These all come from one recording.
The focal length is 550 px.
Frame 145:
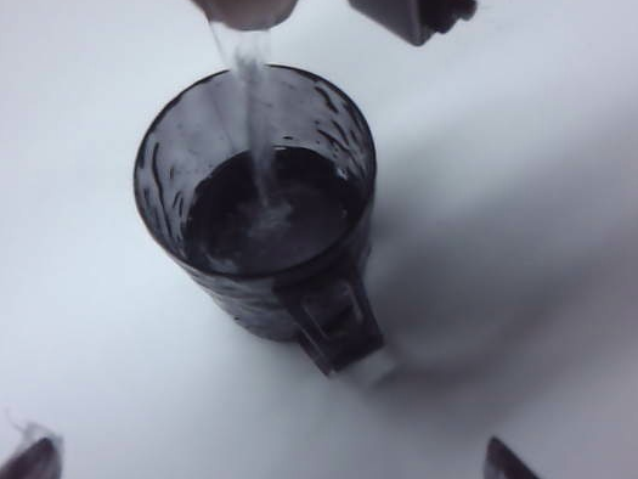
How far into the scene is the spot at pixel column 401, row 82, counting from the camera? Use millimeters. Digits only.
296
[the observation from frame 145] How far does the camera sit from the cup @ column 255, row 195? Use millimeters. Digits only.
244
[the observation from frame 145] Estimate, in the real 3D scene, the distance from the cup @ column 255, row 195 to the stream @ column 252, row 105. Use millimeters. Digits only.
54
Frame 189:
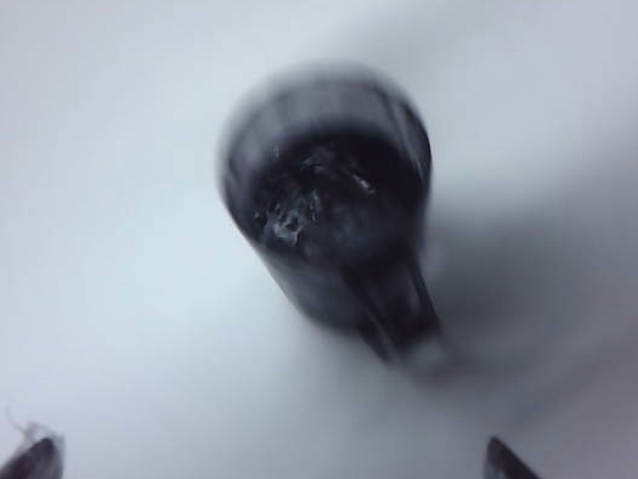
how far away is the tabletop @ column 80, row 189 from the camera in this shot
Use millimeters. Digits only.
322
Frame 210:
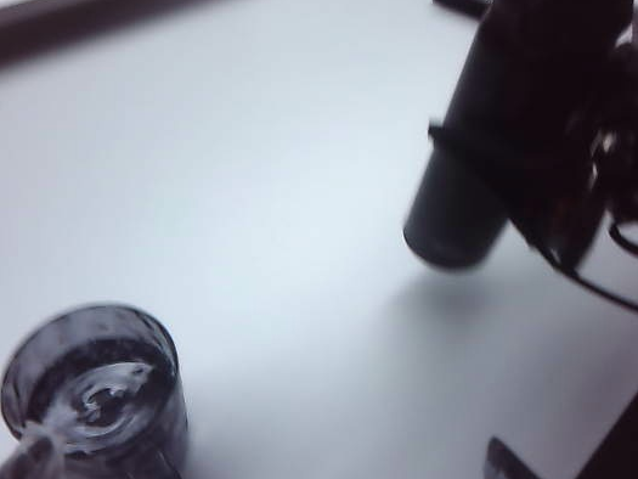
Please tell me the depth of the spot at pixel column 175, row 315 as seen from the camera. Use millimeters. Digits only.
387
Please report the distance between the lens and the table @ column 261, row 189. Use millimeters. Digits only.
475
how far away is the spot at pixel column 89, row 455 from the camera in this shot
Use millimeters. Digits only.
235
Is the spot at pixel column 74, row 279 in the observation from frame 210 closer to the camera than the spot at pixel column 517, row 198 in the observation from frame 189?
no
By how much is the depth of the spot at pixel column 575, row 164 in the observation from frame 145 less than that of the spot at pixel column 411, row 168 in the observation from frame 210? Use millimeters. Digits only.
242
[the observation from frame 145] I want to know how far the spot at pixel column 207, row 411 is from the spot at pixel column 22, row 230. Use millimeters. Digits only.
133
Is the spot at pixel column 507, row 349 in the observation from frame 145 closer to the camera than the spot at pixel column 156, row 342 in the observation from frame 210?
yes
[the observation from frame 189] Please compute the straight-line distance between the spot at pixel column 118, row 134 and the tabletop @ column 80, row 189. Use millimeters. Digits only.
40
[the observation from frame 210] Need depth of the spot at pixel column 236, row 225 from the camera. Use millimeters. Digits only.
446
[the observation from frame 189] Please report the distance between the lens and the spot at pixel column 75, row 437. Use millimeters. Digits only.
271
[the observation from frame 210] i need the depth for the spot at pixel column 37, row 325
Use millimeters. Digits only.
372
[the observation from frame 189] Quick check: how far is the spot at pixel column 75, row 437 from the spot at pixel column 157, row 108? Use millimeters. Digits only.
188
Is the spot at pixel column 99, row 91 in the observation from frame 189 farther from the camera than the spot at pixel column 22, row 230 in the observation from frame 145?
yes
